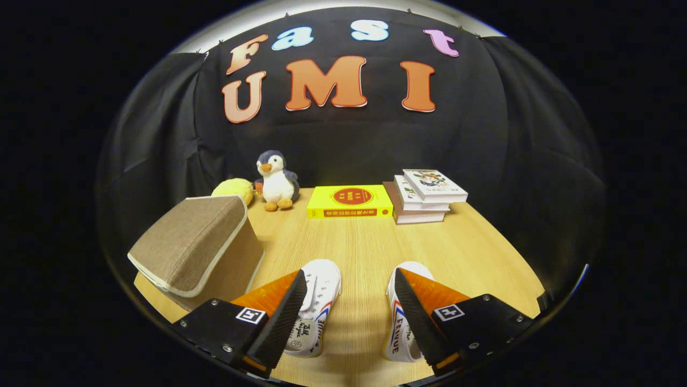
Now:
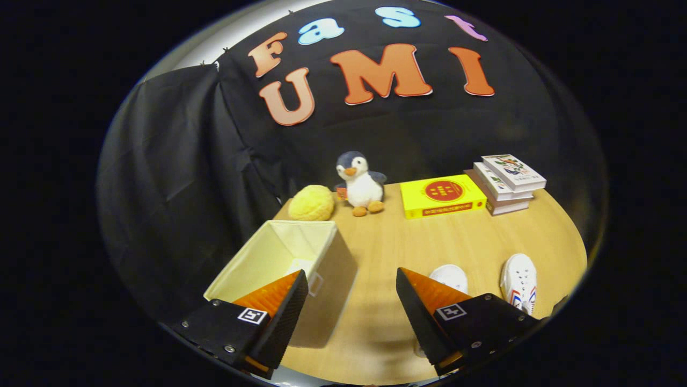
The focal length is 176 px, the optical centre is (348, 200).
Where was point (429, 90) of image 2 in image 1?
[364, 102]
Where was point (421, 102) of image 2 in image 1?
[354, 113]
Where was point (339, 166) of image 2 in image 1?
[258, 162]
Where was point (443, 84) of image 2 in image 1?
[380, 97]
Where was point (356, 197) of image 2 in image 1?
[268, 192]
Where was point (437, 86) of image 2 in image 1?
[373, 99]
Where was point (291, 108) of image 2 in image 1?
[242, 107]
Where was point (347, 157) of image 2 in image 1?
[267, 154]
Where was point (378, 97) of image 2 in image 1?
[315, 105]
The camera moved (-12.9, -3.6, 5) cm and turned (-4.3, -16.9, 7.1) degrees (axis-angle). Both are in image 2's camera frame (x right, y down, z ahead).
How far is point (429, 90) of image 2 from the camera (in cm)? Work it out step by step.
In image 1: (364, 102)
Lens distortion: too large to triangulate
Depth by eye ≈ 50.0 cm
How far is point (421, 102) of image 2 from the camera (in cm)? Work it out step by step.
In image 1: (354, 113)
Lens distortion: too large to triangulate
Depth by eye ≈ 54.8 cm
